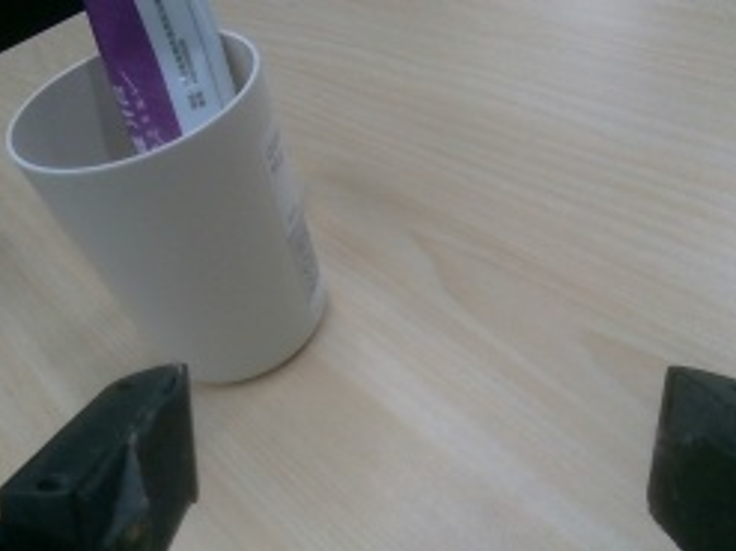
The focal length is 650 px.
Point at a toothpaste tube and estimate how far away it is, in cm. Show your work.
Position in the image: (159, 43)
Endpoints: (111, 77), (219, 42)
Apparent size = sqrt((219 - 111)^2 + (77 - 42)^2) = 114 px
Physical size: about 3.4 cm
Depth = focal length * physical size / apparent size = 650 * 3.4 / 114 = 19.4 cm
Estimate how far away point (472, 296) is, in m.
0.245
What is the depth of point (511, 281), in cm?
24.6
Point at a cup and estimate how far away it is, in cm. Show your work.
Position in the image: (180, 218)
Endpoints: (78, 244), (292, 182)
Apparent size = sqrt((292 - 78)^2 + (244 - 182)^2) = 223 px
Physical size: about 6.7 cm
Depth = focal length * physical size / apparent size = 650 * 6.7 / 223 = 19.5 cm
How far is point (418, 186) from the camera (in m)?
0.295
